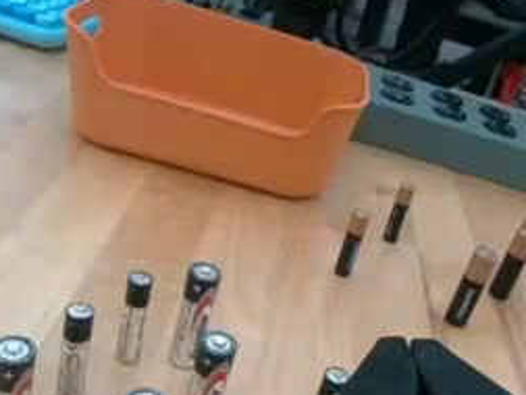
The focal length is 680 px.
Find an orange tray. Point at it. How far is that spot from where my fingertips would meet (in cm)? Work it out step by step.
Where the fingertips would meet: at (411, 374), depth ~ 11.0 cm
Orange tray: at (211, 90), depth ~ 55.4 cm
Forward = object depth - fingertip depth = 55.4 - 11.0 = 44.4 cm
Right of the fingertips ~ -12.3 cm
Down from the fingertips ~ -15.6 cm
Total distance = sqrt(forward**2 + right**2 + down**2) = sqrt(44.4**2 + (-12.3)**2 + (-15.6)**2) = 48.6 cm
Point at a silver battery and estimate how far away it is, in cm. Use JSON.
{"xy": [202, 277], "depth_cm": 28.5}
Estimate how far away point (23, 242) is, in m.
0.35
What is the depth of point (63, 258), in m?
0.35
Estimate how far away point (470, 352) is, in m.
0.39
